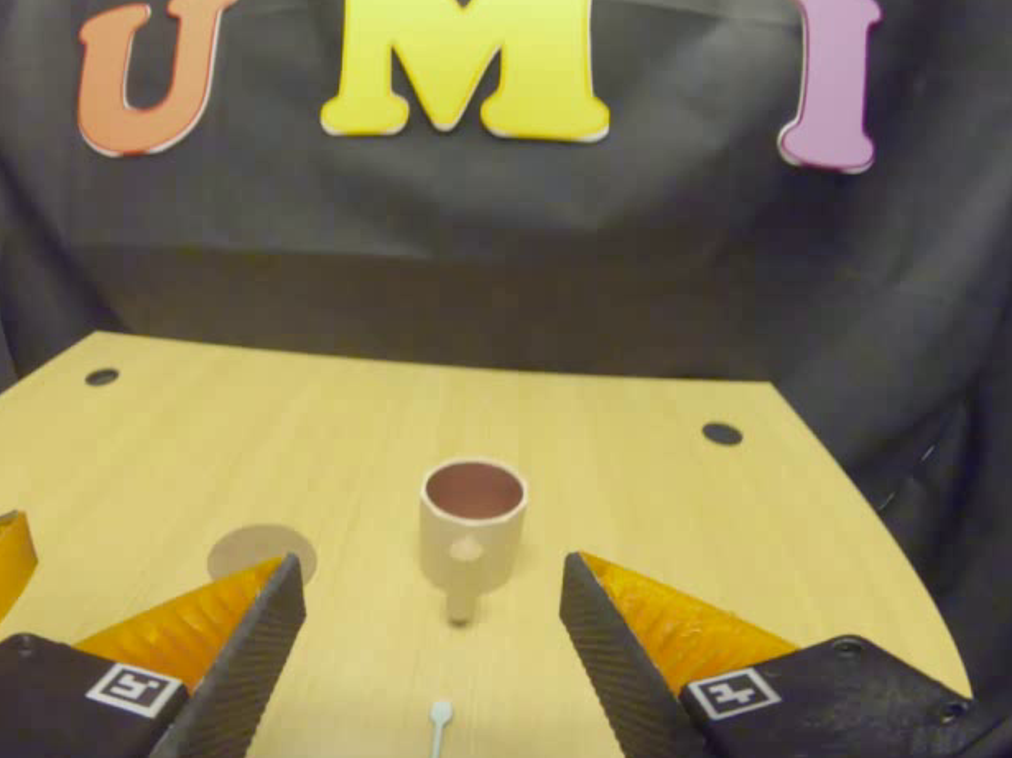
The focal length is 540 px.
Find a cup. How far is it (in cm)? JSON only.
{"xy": [473, 499], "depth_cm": 36.1}
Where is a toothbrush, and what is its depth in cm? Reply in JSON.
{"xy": [443, 709], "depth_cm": 24.9}
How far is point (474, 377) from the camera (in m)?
0.677
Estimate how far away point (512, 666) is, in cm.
27.9
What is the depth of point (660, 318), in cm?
64.9
